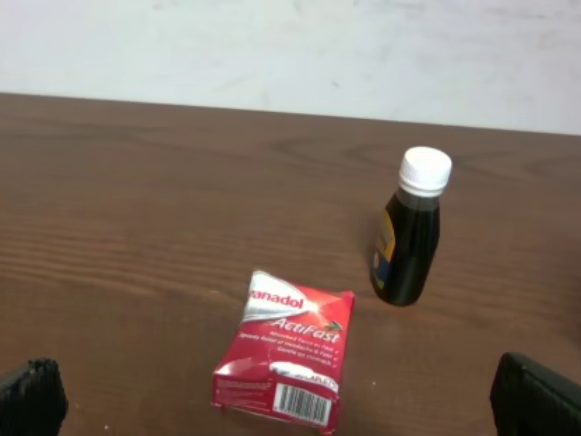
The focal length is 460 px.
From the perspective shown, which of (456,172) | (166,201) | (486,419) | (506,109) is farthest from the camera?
(506,109)

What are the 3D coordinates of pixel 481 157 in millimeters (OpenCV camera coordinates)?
(218, -70, 531)

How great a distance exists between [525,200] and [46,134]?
528 mm

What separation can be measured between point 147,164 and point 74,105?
0.194 m

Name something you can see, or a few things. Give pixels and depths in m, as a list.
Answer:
- red Panadol packet (282, 351): 0.249 m
- bottle (411, 232): 0.293 m

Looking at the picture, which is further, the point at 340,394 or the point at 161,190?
the point at 161,190

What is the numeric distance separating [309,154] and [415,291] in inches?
9.07

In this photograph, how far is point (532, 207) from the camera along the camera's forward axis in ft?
1.487

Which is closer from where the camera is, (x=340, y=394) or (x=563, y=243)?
(x=340, y=394)

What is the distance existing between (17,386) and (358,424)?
21.8cm

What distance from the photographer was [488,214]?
1.435ft

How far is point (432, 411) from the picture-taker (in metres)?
0.269

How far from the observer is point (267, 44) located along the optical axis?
0.535 m

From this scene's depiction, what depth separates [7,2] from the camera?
0.522m

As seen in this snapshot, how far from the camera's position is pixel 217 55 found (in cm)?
54.6

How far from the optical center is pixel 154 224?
0.392m

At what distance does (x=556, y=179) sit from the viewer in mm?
500

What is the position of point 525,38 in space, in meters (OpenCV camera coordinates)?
(0.264, -0.202, 0.522)
